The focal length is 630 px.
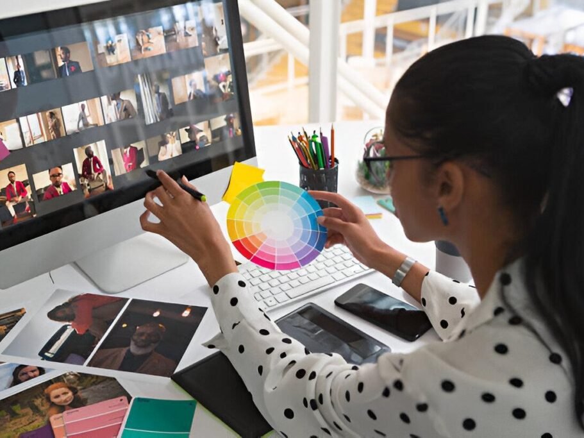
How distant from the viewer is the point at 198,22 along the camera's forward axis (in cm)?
107

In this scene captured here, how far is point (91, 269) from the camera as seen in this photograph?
114 cm

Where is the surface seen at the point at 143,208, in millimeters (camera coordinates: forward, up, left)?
(1097, 19, 259)

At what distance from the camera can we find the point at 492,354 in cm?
63

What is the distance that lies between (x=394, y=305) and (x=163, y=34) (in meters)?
0.59

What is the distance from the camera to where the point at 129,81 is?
3.31ft

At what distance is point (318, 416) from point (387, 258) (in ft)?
1.18

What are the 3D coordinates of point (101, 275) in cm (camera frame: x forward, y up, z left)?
(112, -10, 34)

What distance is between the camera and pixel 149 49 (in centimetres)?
102

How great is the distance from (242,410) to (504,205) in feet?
1.40

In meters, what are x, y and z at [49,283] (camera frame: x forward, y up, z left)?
(1.12, -0.11, 0.43)

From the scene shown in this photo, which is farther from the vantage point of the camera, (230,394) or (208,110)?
(208,110)

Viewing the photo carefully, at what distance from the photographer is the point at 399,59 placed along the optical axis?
4150mm

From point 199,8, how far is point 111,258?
1.56 ft

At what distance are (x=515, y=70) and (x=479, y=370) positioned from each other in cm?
30

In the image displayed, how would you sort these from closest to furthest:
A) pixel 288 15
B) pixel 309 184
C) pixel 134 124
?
1. pixel 134 124
2. pixel 309 184
3. pixel 288 15

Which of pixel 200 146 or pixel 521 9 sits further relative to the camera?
pixel 521 9

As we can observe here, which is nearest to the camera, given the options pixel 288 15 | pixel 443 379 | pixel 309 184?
pixel 443 379

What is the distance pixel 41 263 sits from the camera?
3.28 feet

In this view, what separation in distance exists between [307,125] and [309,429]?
1.12 meters

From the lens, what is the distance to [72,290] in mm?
1098

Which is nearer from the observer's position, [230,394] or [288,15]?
[230,394]

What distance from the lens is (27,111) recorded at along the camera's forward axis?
3.00ft
